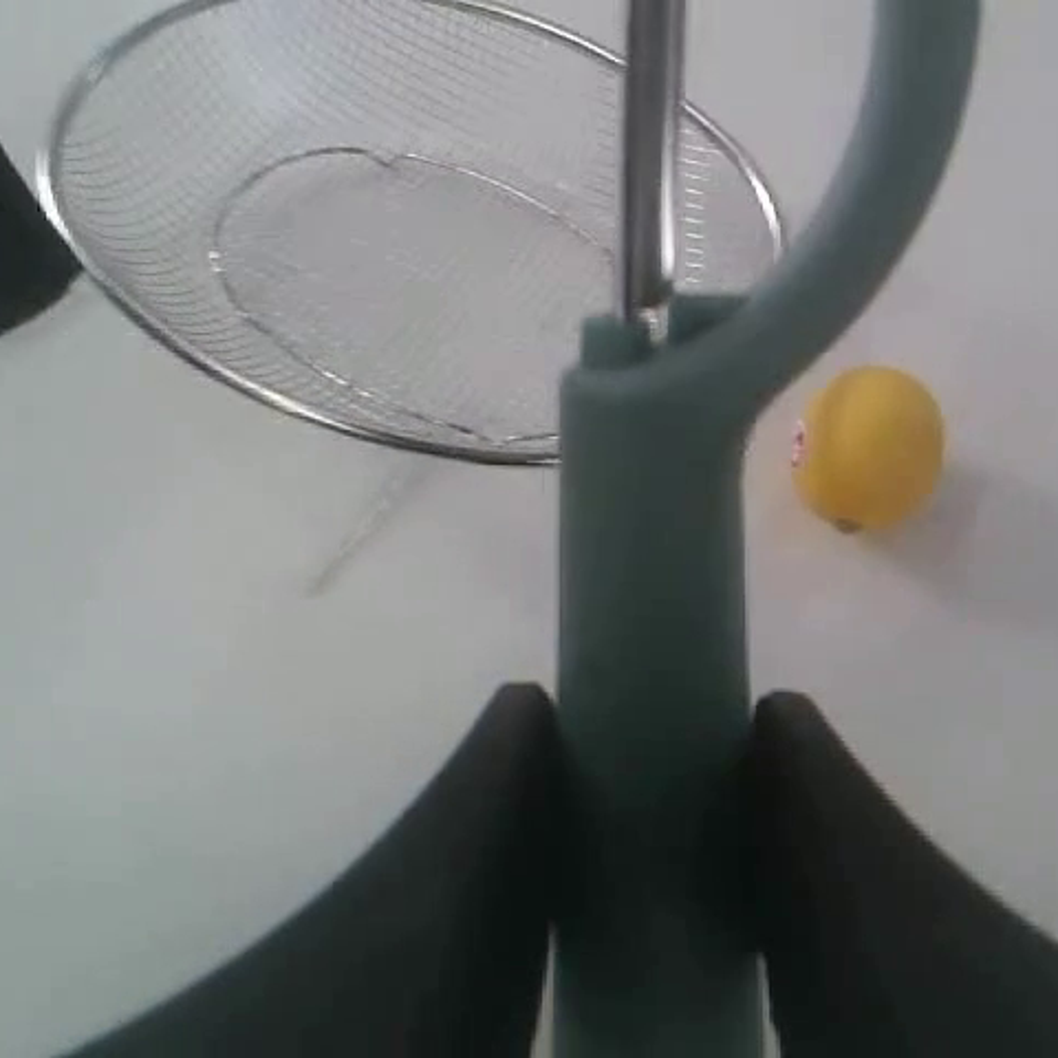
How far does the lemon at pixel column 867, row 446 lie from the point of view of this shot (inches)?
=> 15.5 in.
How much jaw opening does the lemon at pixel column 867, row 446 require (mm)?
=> 55 mm.
